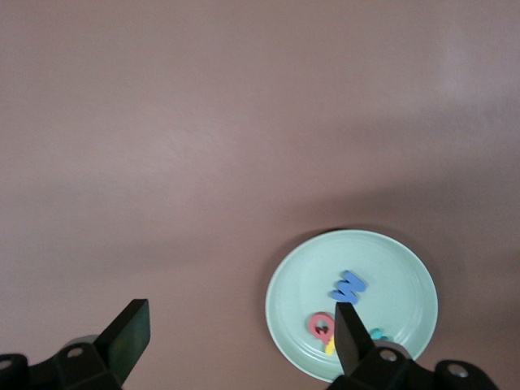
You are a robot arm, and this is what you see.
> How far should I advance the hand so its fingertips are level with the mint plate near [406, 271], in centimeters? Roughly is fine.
21
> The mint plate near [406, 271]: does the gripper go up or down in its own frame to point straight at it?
down
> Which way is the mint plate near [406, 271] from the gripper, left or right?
right
